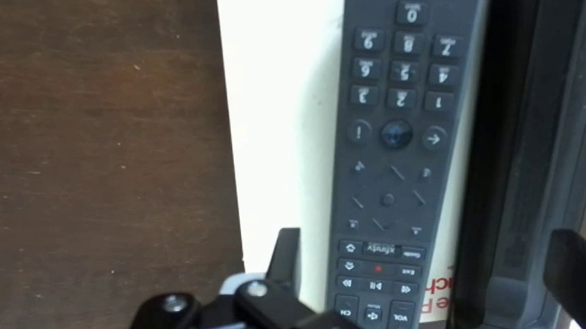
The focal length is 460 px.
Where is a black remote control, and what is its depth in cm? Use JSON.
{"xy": [414, 9], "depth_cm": 15.1}
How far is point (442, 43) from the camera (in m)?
0.155
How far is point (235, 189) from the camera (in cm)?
20.3
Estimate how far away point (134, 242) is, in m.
0.206
